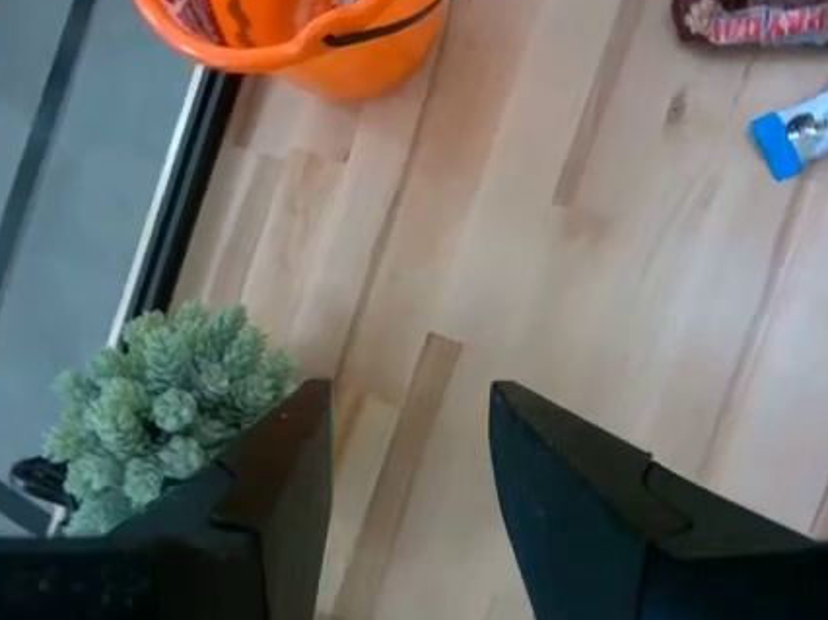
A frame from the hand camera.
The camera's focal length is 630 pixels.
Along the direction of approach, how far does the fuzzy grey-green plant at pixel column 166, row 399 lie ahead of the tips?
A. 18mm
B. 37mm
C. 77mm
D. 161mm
D
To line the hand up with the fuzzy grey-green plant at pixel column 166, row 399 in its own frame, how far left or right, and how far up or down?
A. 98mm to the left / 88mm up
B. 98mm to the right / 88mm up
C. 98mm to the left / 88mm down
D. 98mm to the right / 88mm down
C
